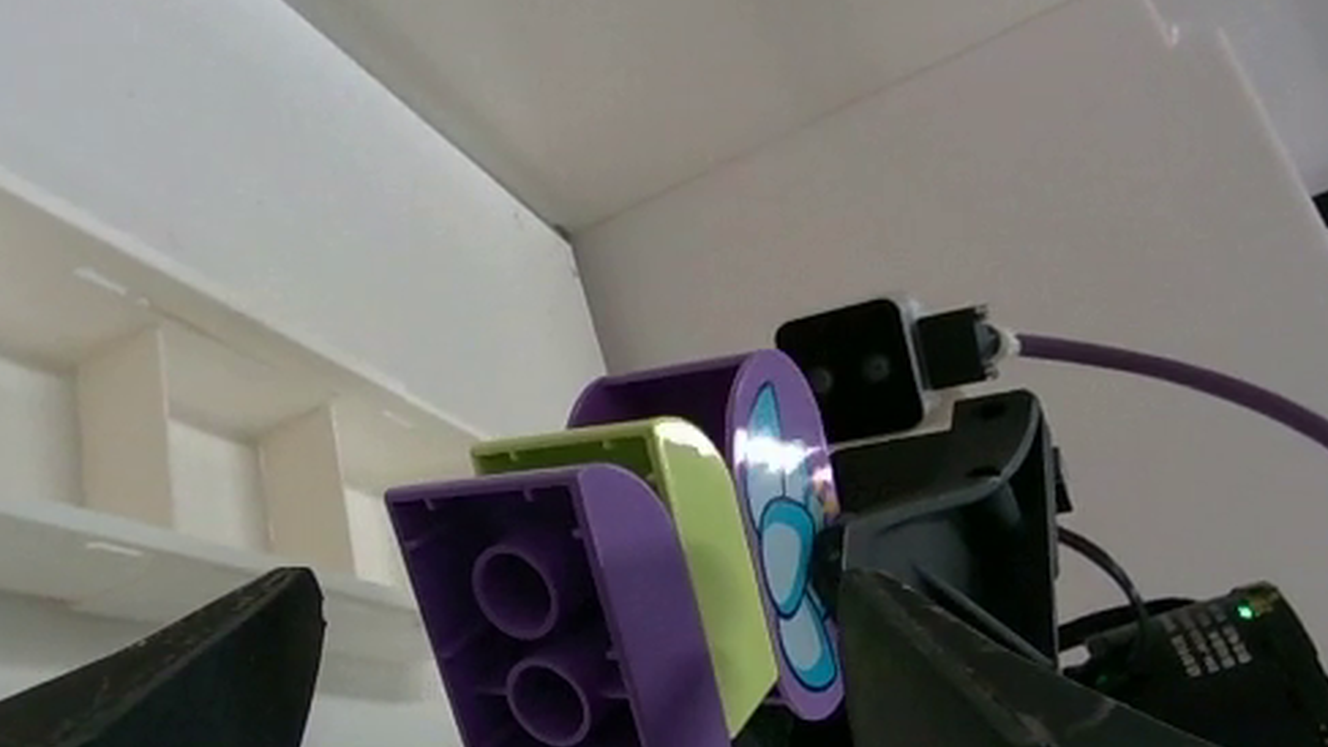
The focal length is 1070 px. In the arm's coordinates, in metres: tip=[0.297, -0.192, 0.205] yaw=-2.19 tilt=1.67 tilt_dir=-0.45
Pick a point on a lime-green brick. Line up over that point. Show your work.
Lime-green brick: at (691, 532)
Spot straight below the gripper: (590, 589)
Error right in the image: about 0.007 m
Error up in the image: about 0.011 m
Image right, in the arm's axes = (cos(yaw), sin(yaw)) = (cos(-2.19), sin(-2.19)) = (-0.580, -0.814)
Image up, in the arm's axes = (-sin(yaw), cos(yaw)) = (0.814, -0.580)
Move = error right * image right + error up * image up = 0.007 * (-0.580, -0.814) + 0.011 * (0.814, -0.580) = (0.005, -0.012) m
Target = tip + move = (0.297, -0.192) + (0.005, -0.012) = (0.302, -0.204) m
Distance to move = sqrt(0.005^2 + (-0.012)^2) = 0.013 m
Lined up before the move (within 0.02 m)? 0.013 < 0.02, so yes
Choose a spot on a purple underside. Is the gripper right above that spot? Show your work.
Purple underside: at (576, 745)
Spot straight below the gripper: (590, 589)
Error right in the image: about 0.019 m
Error up in the image: about -0.010 m
Image right, in the arm's axes = (cos(yaw), sin(yaw)) = (cos(-2.19), sin(-2.19)) = (-0.580, -0.814)
Image up, in the arm's axes = (-sin(yaw), cos(yaw)) = (0.814, -0.580)
Move = error right * image right + error up * image up = 0.019 * (-0.580, -0.814) + (-0.010) * (0.814, -0.580) = (-0.019, -0.010) m
Target = tip + move = (0.297, -0.192) + (-0.019, -0.010) = (0.278, -0.202) m
Distance to move = sqrt((-0.019)^2 + (-0.010)^2) = 0.021 m
Lined up (within 0.02 m)? 0.021 >= 0.02, so no
